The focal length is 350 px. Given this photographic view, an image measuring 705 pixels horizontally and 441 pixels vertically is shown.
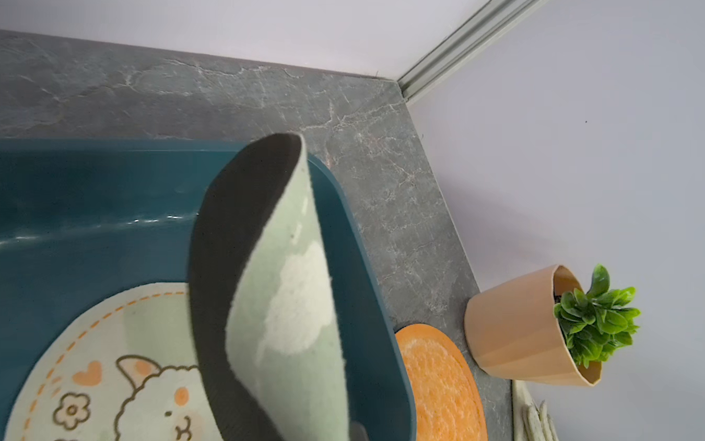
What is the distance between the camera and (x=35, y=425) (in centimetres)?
16.3

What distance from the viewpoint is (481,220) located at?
587 millimetres

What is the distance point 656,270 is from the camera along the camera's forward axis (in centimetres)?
49.4

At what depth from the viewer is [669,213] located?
0.479 m

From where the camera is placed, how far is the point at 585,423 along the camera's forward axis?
0.565 metres

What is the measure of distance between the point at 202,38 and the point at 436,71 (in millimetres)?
362

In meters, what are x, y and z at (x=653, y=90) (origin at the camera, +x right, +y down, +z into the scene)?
(0.356, -0.143, 0.468)

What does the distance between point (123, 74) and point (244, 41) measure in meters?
0.122

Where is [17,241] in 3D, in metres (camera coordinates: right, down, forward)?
(-0.194, 0.011, 0.185)

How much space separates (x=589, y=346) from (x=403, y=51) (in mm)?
416

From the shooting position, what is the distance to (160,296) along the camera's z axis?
225mm

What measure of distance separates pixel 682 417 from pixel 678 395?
0.098ft

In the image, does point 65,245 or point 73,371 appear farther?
point 65,245

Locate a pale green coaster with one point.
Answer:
(283, 320)

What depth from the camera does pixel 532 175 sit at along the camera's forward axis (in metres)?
0.546

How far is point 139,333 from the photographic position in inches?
8.23

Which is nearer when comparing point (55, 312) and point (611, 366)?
point (55, 312)

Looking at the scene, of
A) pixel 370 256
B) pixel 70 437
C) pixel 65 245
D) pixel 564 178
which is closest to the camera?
pixel 70 437
